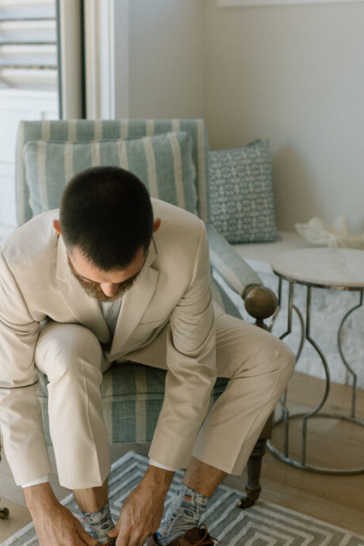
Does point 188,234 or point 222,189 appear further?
point 222,189

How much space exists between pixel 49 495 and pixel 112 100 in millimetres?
1548

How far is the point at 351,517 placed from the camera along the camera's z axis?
1.78 metres

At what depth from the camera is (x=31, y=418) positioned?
139cm

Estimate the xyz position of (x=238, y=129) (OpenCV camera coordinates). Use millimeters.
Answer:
(231, -589, 2930)

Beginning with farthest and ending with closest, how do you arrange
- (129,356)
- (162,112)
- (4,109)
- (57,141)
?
(162,112) → (4,109) → (57,141) → (129,356)

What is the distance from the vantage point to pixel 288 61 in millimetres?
2738

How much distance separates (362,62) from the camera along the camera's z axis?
2.57m

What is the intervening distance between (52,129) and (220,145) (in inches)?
44.3

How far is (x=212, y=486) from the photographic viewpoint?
1.54 meters

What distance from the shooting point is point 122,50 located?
250cm

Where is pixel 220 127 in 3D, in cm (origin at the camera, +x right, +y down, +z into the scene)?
(16, -61, 299)

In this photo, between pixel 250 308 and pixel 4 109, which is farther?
pixel 4 109

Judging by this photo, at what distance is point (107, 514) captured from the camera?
4.69 ft

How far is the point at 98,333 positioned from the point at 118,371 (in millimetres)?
128

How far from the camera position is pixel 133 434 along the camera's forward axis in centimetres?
160

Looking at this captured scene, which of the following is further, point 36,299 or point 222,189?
point 222,189

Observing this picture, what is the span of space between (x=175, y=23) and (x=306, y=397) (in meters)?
1.50

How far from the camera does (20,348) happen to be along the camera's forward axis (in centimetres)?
139

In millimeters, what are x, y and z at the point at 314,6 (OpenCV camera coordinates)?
(487, -981, 2632)

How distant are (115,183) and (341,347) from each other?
60.5 inches

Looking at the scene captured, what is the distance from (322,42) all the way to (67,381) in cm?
183

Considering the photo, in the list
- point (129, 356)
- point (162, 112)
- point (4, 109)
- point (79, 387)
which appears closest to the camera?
point (79, 387)
